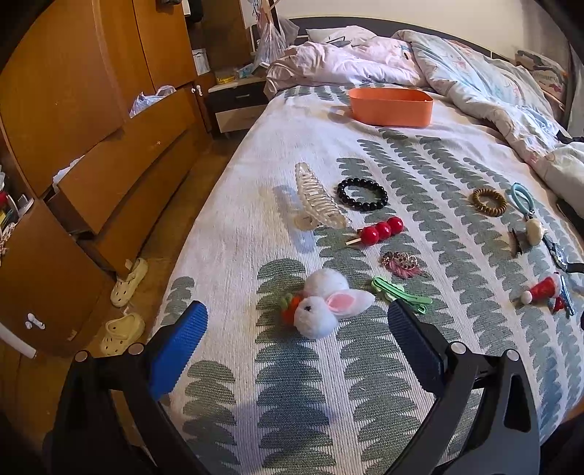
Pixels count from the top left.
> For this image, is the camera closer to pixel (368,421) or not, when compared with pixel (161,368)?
no
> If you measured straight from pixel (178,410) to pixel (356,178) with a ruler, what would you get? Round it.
It comes to 13 inches.
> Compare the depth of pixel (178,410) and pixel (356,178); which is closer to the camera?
Pixel (178,410), by the look of it.
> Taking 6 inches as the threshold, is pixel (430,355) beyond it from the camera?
no
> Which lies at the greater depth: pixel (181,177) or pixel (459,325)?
Pixel (181,177) is more distant.
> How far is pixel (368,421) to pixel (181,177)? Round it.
That's roughly 47 inches.
